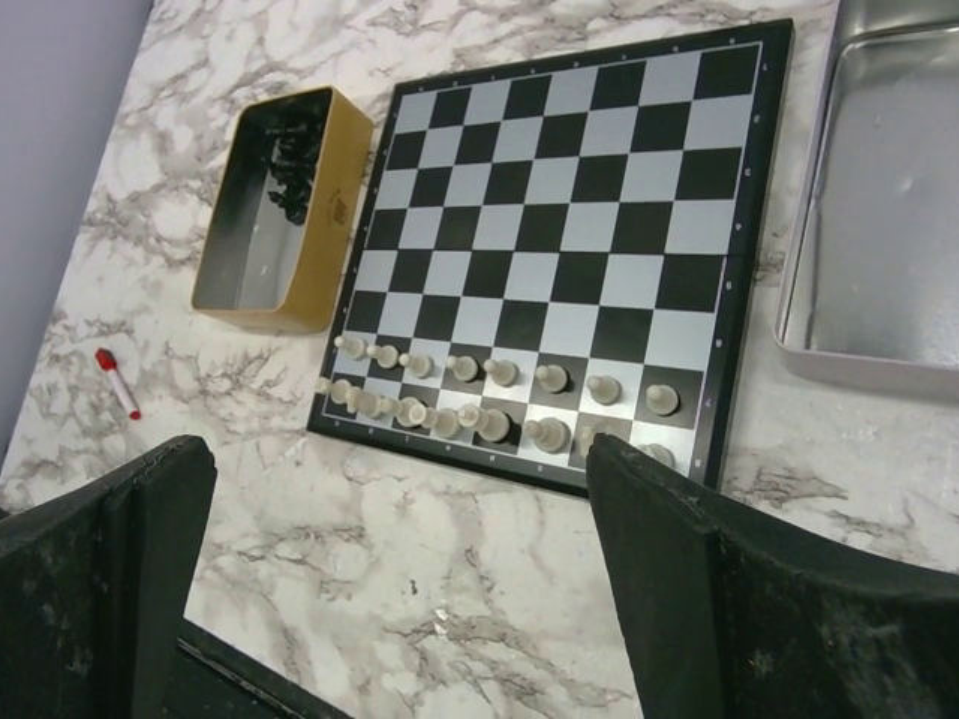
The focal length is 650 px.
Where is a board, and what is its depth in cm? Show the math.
Pixel: (555, 247)
Edge pixels: (510, 477), (578, 54)
Span in the image = sqrt((578 - 510)^2 + (477 - 54)^2) = 428 px
Real span: about 27.9 cm
Depth = focal length * real span / span in the image = 650 * 27.9 / 428 = 42.4 cm
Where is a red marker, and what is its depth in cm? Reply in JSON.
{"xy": [105, 358], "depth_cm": 66.7}
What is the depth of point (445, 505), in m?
0.421
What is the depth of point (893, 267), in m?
0.314
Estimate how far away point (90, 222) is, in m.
0.774
